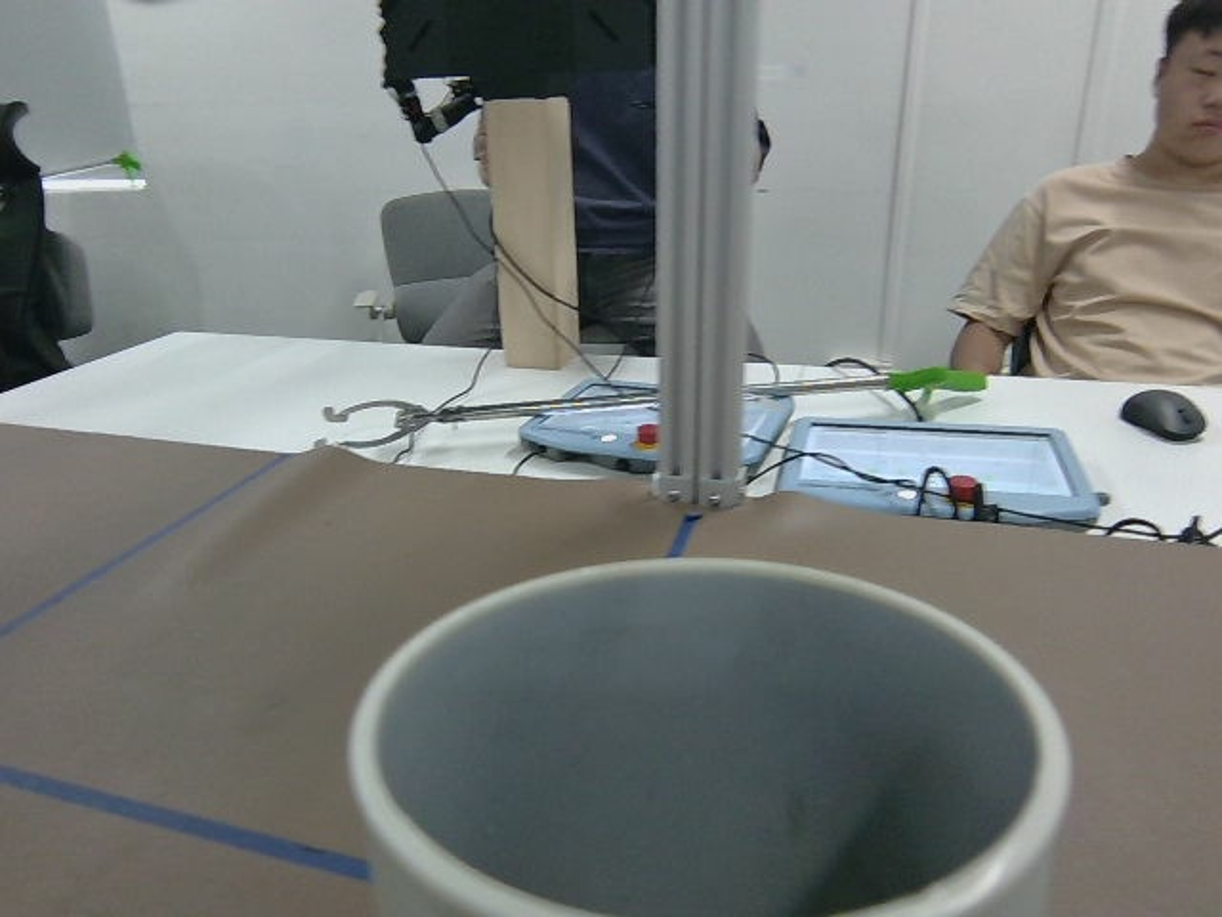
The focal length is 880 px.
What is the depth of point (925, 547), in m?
0.627
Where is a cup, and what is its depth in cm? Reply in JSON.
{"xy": [638, 736], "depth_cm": 14.4}
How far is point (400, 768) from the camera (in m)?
0.116
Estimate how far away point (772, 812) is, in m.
0.144
